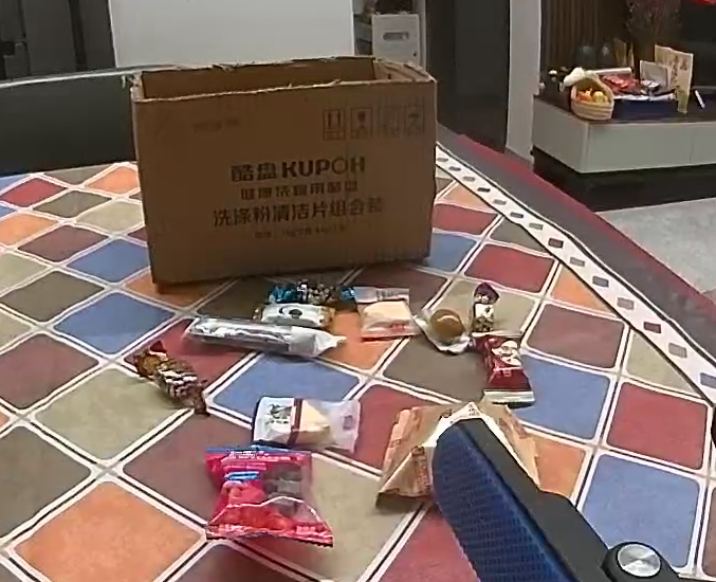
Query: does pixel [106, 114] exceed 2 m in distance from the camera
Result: No
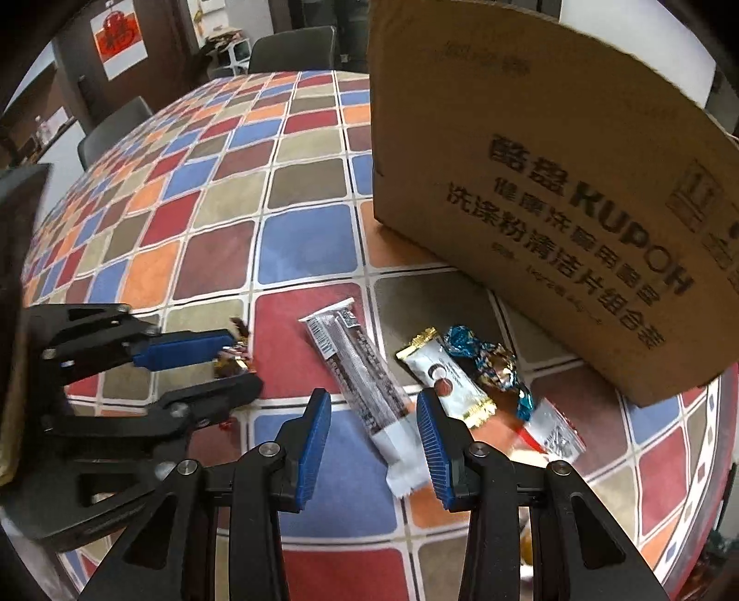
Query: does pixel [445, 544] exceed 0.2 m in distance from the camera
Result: No
